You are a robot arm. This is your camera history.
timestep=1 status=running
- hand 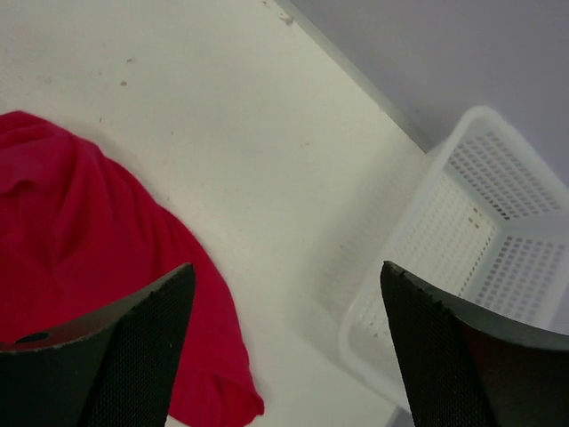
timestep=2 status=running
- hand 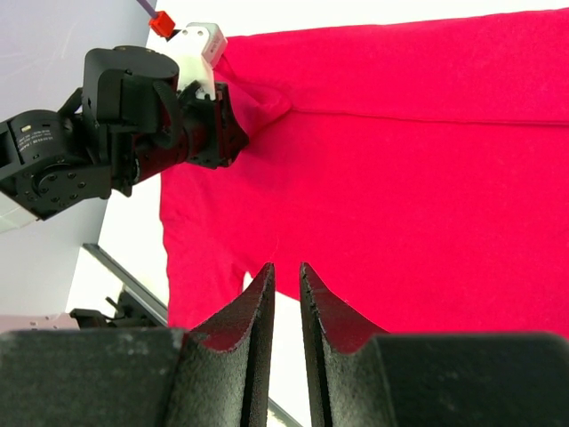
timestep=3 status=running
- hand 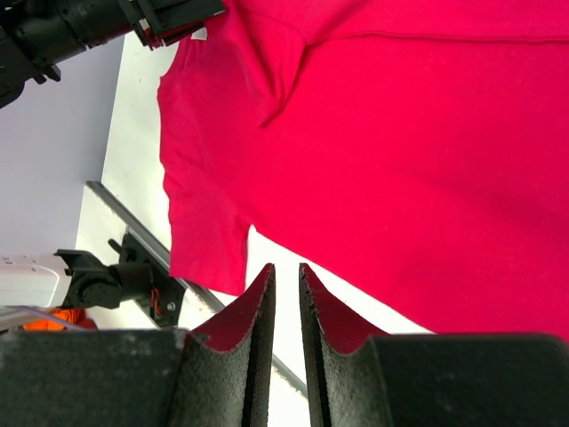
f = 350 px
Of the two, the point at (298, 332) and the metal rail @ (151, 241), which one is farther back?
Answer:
the metal rail @ (151, 241)
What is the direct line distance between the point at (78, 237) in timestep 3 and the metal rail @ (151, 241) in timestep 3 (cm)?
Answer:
31 centimetres
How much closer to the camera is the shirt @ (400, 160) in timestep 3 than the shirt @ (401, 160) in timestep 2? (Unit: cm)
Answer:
6 centimetres
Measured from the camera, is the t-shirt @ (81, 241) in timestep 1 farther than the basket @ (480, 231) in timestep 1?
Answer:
no
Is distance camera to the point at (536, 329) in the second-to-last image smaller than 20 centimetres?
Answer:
no
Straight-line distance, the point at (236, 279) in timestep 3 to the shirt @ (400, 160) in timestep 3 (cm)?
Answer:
26 centimetres
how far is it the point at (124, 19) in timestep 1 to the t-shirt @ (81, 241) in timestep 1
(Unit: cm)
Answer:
25 centimetres
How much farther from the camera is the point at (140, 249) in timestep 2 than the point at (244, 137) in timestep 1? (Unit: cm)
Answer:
25 centimetres
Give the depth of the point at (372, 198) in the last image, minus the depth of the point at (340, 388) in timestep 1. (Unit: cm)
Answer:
-12 centimetres
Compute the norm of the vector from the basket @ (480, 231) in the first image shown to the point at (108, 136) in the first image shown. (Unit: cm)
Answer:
54 centimetres
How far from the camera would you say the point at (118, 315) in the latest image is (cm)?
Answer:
70 centimetres
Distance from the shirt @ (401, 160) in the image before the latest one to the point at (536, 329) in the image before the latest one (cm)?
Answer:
20 centimetres
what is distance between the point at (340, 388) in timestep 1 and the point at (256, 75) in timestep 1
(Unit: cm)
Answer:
42 centimetres
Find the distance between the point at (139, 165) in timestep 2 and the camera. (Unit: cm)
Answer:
32 centimetres
